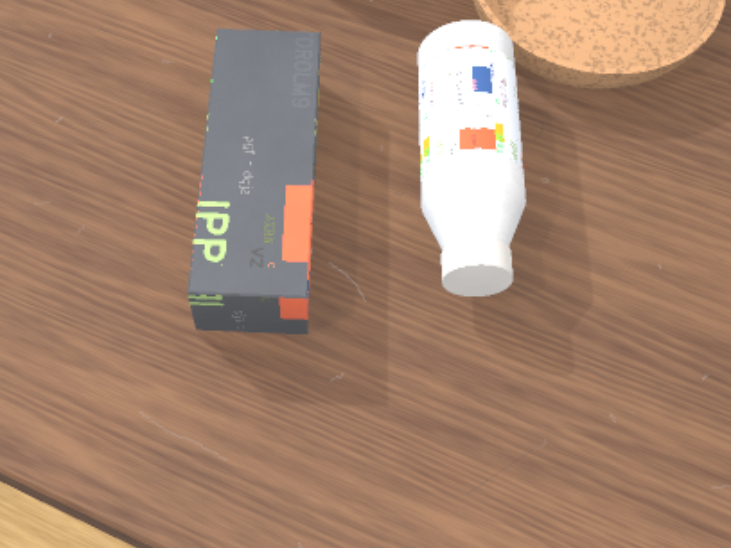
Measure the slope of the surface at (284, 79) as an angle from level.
0°.
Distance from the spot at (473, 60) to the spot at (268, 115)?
0.097 metres.
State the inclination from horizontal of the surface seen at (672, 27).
0°.
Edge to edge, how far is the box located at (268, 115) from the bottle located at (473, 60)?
0.047 metres.
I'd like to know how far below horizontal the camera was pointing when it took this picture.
62°.
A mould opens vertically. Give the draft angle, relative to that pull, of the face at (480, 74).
85°.
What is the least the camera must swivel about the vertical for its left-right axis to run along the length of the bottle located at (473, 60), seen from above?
90°.
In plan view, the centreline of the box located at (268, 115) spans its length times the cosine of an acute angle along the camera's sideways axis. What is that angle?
89°.
